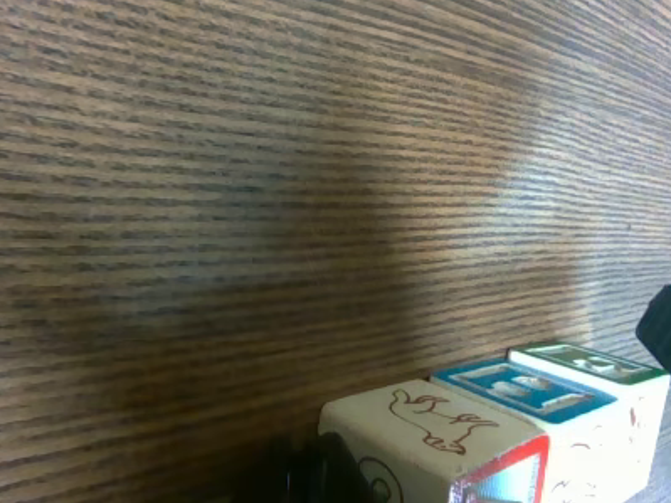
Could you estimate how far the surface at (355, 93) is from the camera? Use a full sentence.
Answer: The camera sees the surface at (355, 93) at a depth of 9.8 cm.
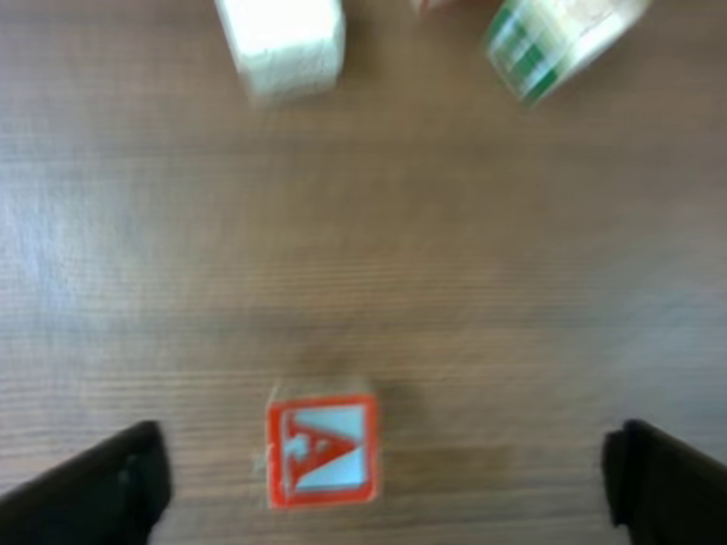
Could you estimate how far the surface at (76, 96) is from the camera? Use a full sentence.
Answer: The camera sees the surface at (76, 96) at a depth of 16.6 cm.
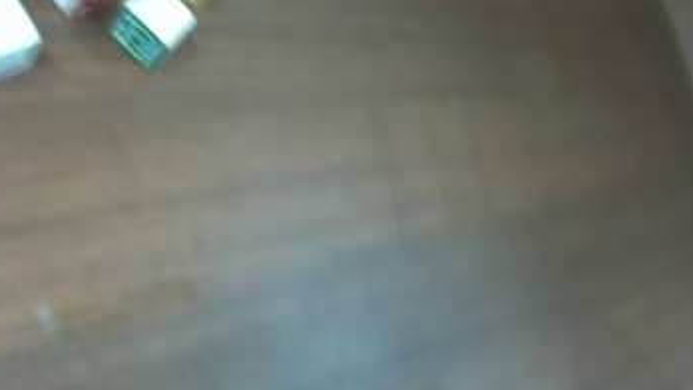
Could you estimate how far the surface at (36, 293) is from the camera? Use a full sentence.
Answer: The camera sees the surface at (36, 293) at a depth of 29.3 cm.
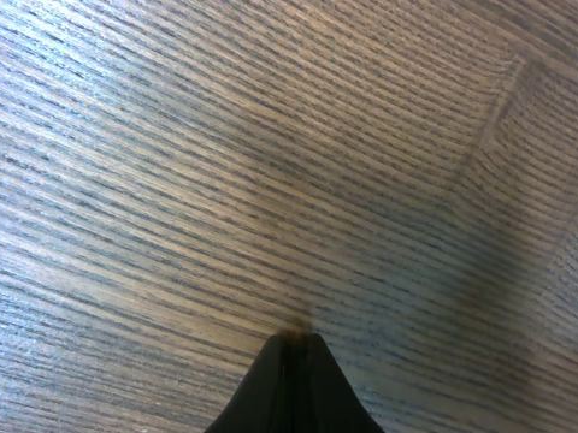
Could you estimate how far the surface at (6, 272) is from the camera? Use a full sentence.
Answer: The camera sees the surface at (6, 272) at a depth of 8.7 cm.
